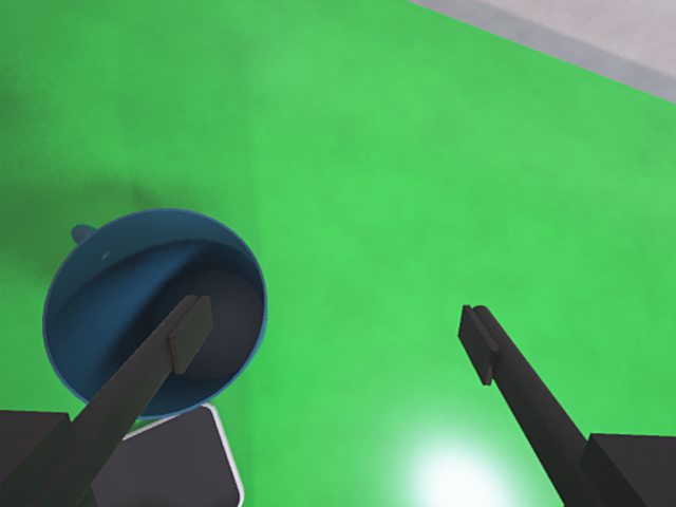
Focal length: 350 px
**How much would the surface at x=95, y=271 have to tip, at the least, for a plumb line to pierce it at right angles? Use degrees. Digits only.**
89

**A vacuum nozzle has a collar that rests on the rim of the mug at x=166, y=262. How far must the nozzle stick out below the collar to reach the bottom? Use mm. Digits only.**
119

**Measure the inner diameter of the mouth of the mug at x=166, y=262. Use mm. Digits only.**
89

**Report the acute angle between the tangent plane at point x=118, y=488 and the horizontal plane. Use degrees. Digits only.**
0

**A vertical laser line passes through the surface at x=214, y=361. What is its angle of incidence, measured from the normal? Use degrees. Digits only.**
0

